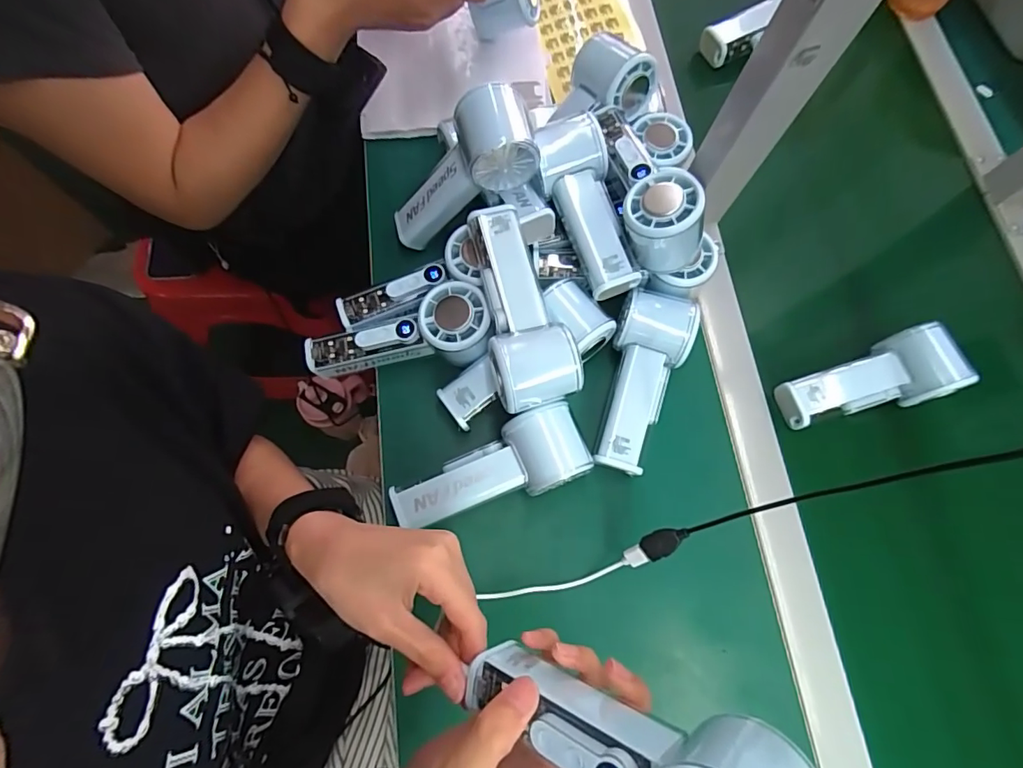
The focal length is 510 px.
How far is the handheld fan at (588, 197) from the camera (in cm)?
41.9
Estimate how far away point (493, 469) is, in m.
0.36
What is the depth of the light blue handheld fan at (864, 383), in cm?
42.7
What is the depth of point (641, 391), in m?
0.40
